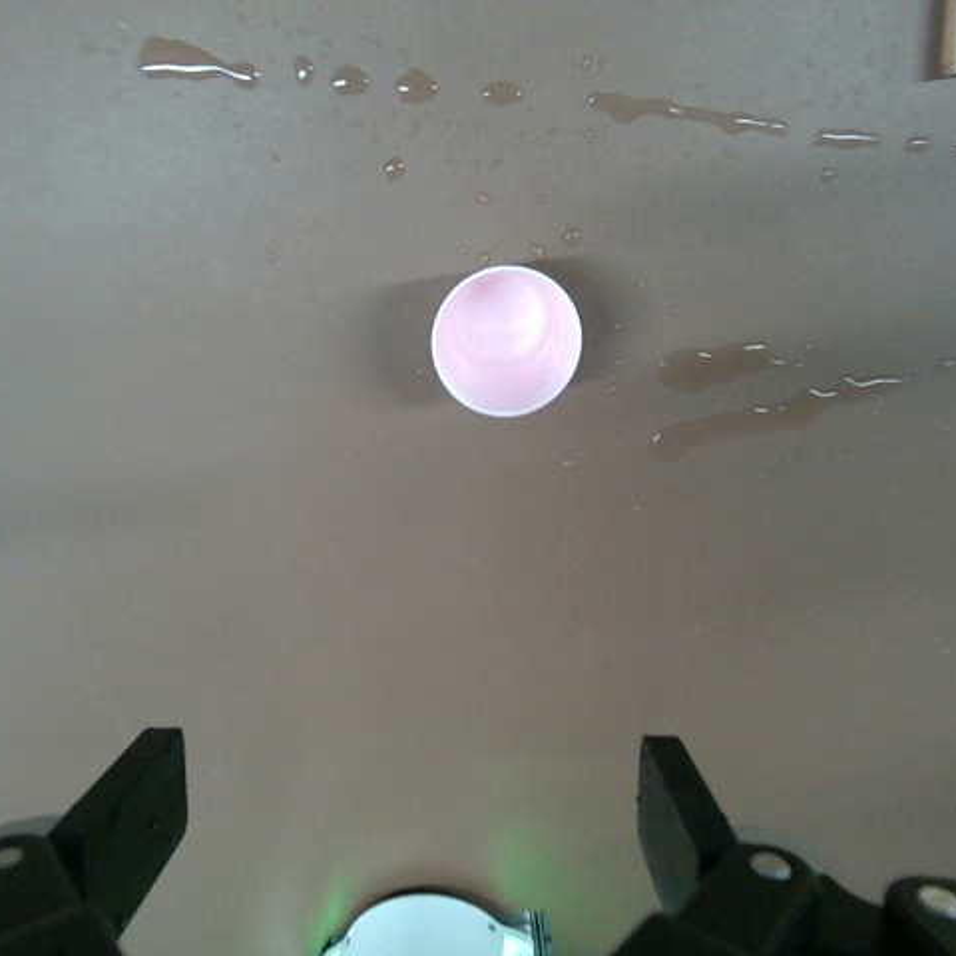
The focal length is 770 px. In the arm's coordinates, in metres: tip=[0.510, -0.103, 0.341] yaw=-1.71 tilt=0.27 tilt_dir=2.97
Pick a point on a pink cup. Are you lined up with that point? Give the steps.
Pink cup: at (506, 339)
Going straight down, the gripper lands at: (448, 394)
Offset right in the picture ≈ 0.036 m
Offset up in the picture ≈ 0.038 m
Picture right, in the arm's axes = (cos(yaw), sin(yaw)) = (cos(-1.71), sin(-1.71)) = (-0.139, -0.990)
Picture up, in the arm's axes = (-sin(yaw), cos(yaw)) = (0.990, -0.139)
Move = offset right * picture right + offset up * picture up = 0.036 * (-0.139, -0.990) + 0.038 * (0.990, -0.139) = (0.033, -0.041) m
Goal = tip + move = (0.510, -0.103) + (0.033, -0.041) = (0.543, -0.144) m
Distance to move = sqrt(0.033^2 + (-0.041)^2) = 0.053 m
Lined up (within 0.02 m)? 0.053 >= 0.02, so no
